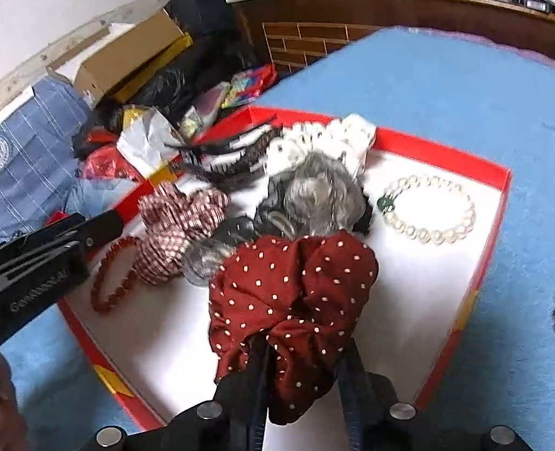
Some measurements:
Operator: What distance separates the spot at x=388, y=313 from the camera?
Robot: 17.4cm
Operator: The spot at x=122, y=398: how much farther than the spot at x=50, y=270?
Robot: 2.5cm
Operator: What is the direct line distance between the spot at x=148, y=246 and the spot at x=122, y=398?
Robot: 10.1cm
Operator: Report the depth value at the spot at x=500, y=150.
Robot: 26.0cm
